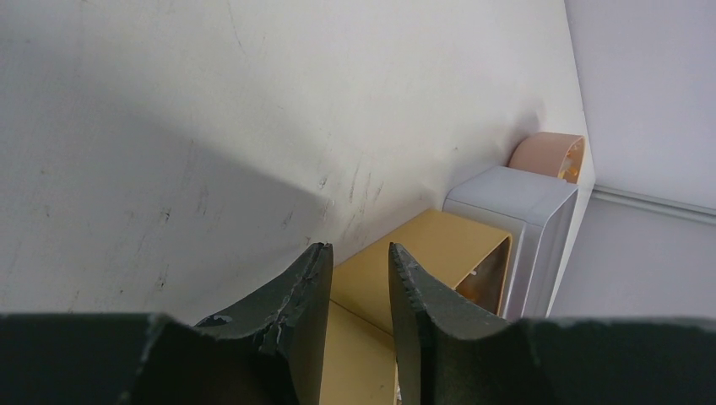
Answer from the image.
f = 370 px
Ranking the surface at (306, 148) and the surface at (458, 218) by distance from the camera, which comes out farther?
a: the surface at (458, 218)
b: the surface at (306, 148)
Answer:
a
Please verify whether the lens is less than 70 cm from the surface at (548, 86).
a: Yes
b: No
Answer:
a
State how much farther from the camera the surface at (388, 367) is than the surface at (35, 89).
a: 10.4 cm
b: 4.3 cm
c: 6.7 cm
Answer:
c
